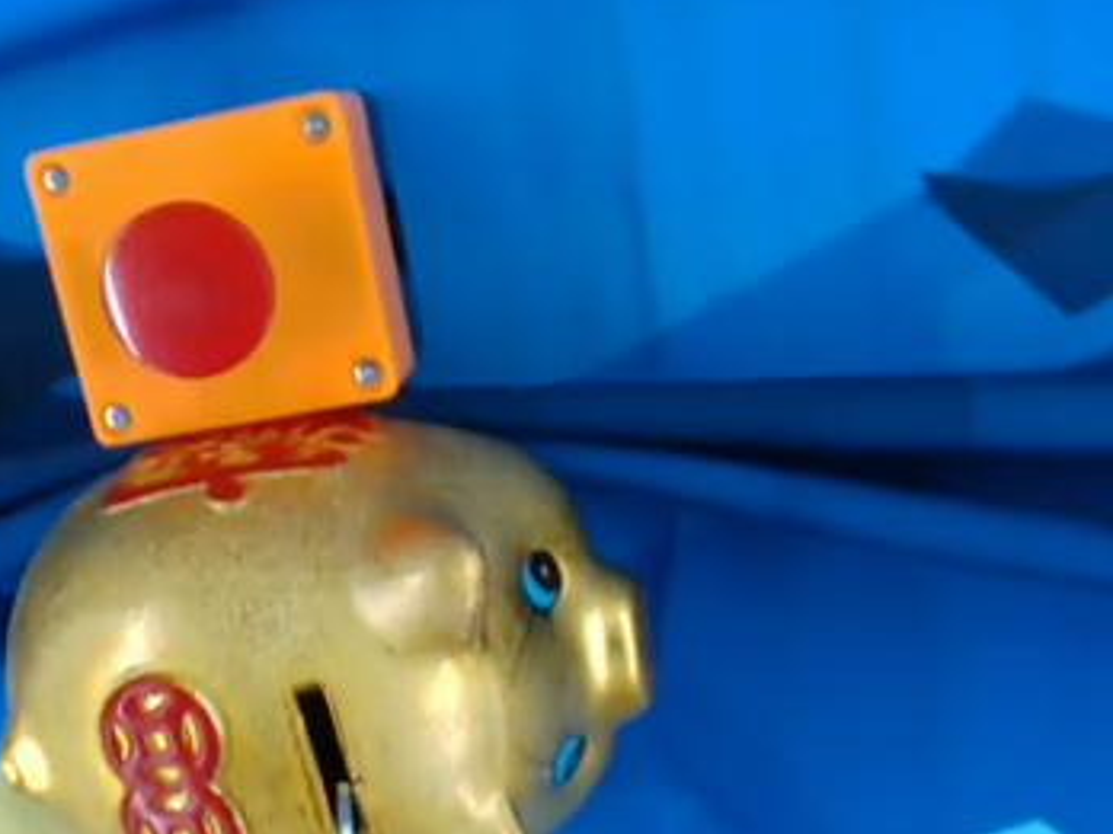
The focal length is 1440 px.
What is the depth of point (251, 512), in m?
0.323
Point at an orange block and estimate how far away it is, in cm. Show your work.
Pixel: (209, 215)
Opposite edges: (61, 307), (389, 238)
Span in pixels = √((389 - 61)² + (307 - 238)²) = 335 px
Real span ≈ 8.1 cm
Depth = focal length × real span / span in pixels = 1440 × 8.1 / 335 = 34.8 cm
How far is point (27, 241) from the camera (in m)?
0.419
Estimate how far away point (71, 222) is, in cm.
34.3
